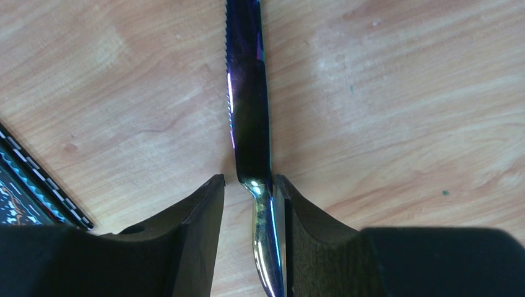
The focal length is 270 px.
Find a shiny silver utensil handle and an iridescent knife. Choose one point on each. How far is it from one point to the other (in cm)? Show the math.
Shiny silver utensil handle: at (269, 206), depth: about 15.4 cm
Iridescent knife: at (245, 52), depth: about 11.9 cm
Offset in the image plane: about 7.8 cm
Depth offset = 15.4 - 11.9 = 3.5 cm
Straight-line distance = sqrt(offset in the image plane^2 + depth offset^2) = sqrt(7.8^2 + 3.5^2) = 8.5 cm
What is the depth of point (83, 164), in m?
0.157
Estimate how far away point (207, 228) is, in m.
0.101
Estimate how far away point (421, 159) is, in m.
0.139
